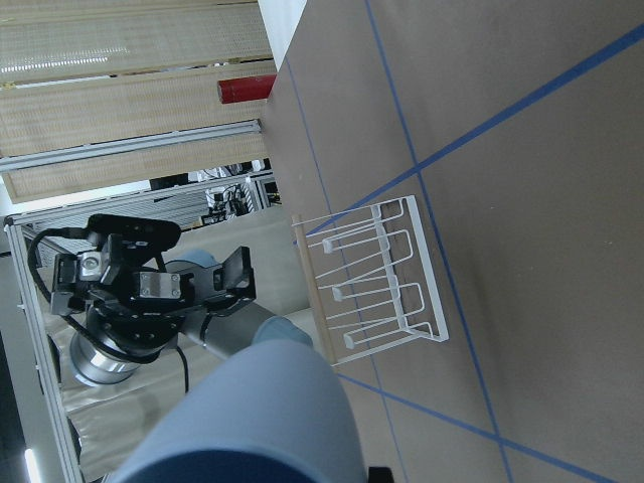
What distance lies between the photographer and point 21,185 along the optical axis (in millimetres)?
1652

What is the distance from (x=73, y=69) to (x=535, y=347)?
1779 millimetres

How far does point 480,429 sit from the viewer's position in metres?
0.678

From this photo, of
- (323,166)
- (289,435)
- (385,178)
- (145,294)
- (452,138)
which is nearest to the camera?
(289,435)

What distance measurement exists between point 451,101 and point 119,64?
5.081ft

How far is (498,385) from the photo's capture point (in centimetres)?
61.4

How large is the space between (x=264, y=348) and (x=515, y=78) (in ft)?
1.370

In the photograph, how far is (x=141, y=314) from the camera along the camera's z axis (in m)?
0.400

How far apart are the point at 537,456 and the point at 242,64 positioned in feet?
5.571

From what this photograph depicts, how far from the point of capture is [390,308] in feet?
2.836

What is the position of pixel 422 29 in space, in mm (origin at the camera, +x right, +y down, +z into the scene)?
(125, -264, 583)

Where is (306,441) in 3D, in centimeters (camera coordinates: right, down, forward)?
(-0.4, 5.1, 11.7)

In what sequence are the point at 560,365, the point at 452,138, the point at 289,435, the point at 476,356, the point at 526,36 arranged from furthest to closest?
the point at 476,356, the point at 452,138, the point at 560,365, the point at 526,36, the point at 289,435

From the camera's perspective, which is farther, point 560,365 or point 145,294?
point 560,365

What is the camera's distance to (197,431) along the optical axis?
0.383 ft

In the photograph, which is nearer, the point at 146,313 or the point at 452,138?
the point at 146,313

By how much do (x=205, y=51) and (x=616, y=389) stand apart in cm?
178.7

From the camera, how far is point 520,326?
543 mm

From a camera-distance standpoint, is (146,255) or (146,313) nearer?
(146,313)

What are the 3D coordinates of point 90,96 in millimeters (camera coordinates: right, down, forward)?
(-829, -513, 1654)

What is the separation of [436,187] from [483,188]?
97 millimetres

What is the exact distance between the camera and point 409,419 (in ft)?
2.976

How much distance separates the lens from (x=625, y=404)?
432 millimetres
